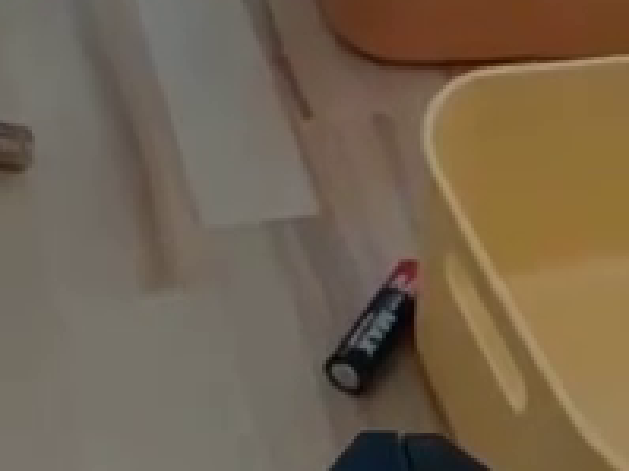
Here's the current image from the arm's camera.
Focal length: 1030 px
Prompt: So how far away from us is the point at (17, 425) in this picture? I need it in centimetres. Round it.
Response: ~28 cm

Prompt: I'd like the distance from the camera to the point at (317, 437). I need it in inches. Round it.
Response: ~11 in

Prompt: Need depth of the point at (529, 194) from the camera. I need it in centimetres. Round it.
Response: ~31 cm

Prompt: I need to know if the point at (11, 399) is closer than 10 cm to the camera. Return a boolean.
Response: False

